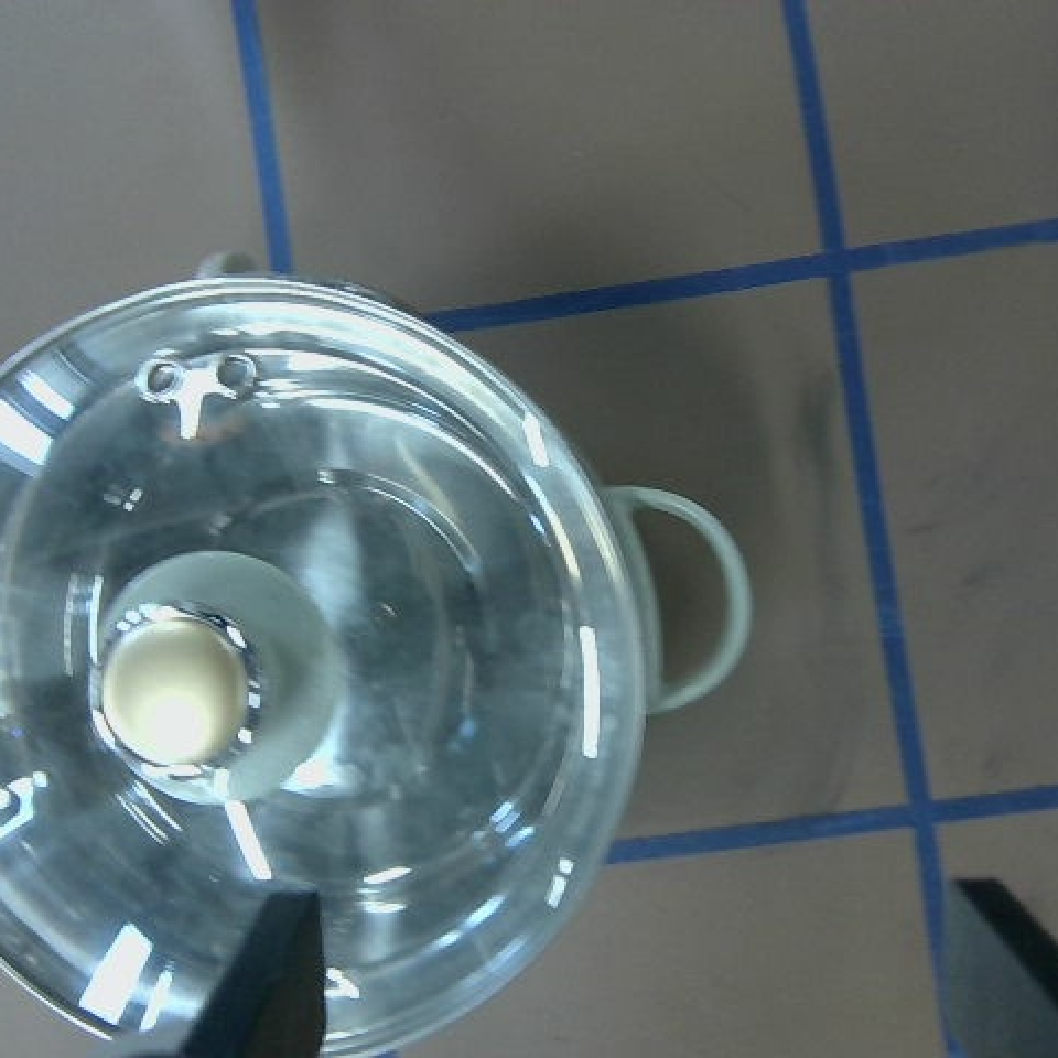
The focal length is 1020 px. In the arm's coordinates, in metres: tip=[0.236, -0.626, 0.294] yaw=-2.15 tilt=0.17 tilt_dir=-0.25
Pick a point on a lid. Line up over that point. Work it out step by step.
Lid: pixel (252, 501)
Where the gripper would land: (620, 753)
Offset right in the picture ≈ -0.124 m
Offset up in the picture ≈ 0.084 m
Picture right, in the arm's axes = (cos(yaw), sin(yaw)) = (cos(-2.15), sin(-2.15)) = (-0.547, -0.837)
Picture up, in the arm's axes = (-sin(yaw), cos(yaw)) = (0.837, -0.547)
Move = offset right × picture right + offset up × picture up = -0.124 × (-0.547, -0.837) + 0.084 × (0.837, -0.547) = (0.138, 0.058) m
Goal = tip + move = (0.236, -0.626) + (0.138, 0.058) = (0.374, -0.568) m
Length of the move = √(0.138² + 0.058²) = 0.150 m
Lined up before moving (within 0.02 m)? 0.150 ≥ 0.02, so no
